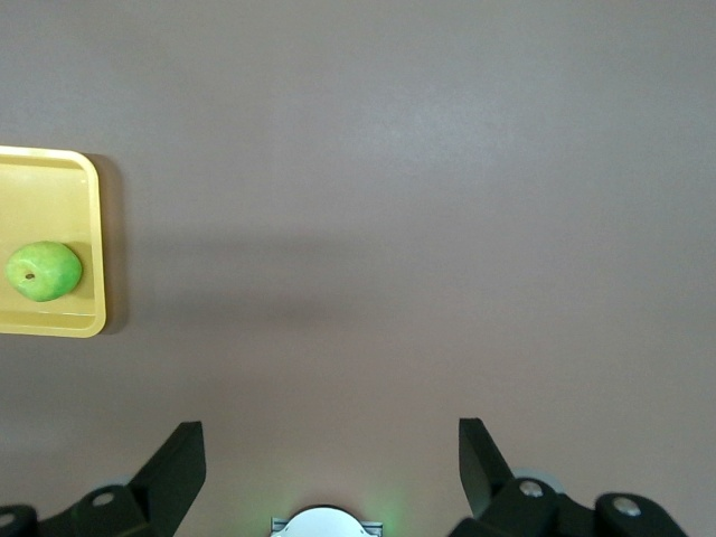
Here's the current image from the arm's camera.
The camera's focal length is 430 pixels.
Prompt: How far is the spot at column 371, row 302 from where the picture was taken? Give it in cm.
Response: 64.0 cm

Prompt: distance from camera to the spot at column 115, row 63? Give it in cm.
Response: 57.1 cm

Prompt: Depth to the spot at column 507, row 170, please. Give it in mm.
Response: 598 mm

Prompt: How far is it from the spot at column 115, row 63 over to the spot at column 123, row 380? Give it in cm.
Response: 46.2 cm

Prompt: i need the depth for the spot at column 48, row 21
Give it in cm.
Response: 56.0 cm

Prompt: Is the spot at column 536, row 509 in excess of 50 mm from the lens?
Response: Yes

